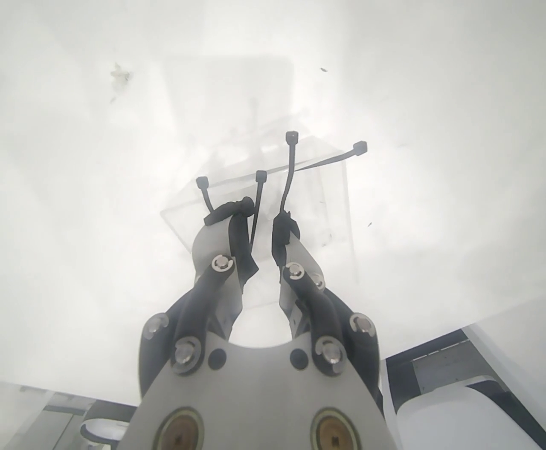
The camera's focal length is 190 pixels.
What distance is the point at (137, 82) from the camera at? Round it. Around 10 cm
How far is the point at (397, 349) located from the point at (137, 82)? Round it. Around 40 cm
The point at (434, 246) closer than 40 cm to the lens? Yep
